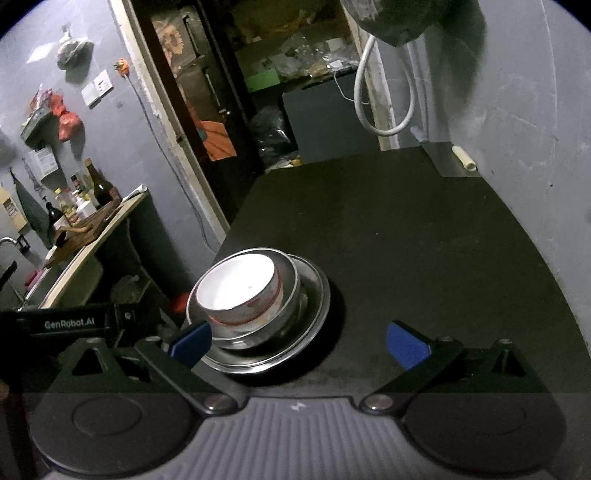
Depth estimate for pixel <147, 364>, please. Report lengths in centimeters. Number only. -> 6.9
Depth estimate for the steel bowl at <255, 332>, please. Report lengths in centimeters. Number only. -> 24.2
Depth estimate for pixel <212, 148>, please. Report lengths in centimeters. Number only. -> 172.3
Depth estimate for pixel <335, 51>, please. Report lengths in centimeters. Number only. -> 115.1
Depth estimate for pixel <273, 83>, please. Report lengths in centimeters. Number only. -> 169.3
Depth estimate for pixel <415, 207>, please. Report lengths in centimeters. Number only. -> 40.4
